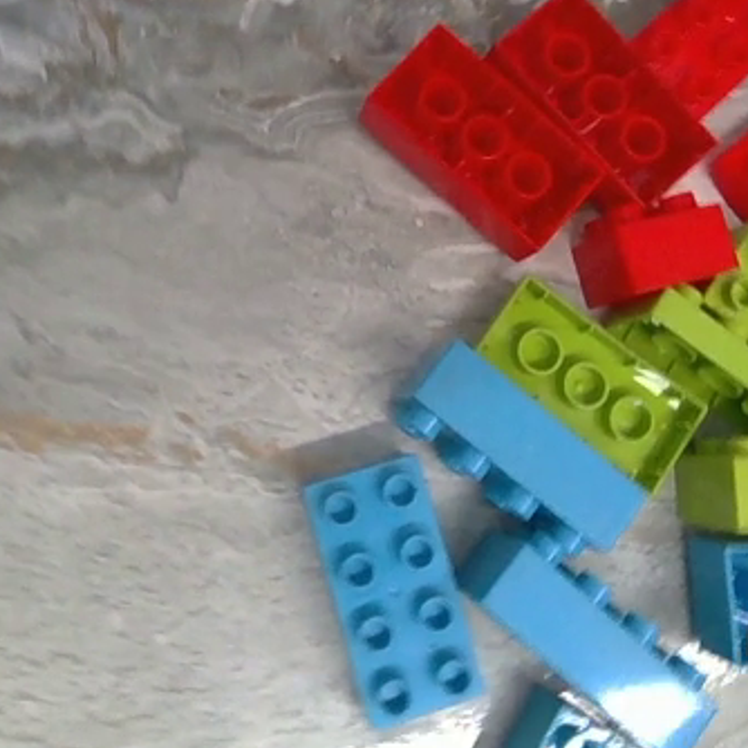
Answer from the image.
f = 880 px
Does the small green brick located at (565, 359) fall outside a 10 centimetres radius around the gripper's fingertips?
Yes
In the frame, is the light blue brick located at (558, 614) right or left of the jaws?
Right
Regarding the picture, is the light blue brick located at (558, 614) down or up from the small green brick located at (565, 359)?
Down
Would the fingertips move past the light blue brick located at (558, 614) with the gripper advancing 6.3 centimetres?
No
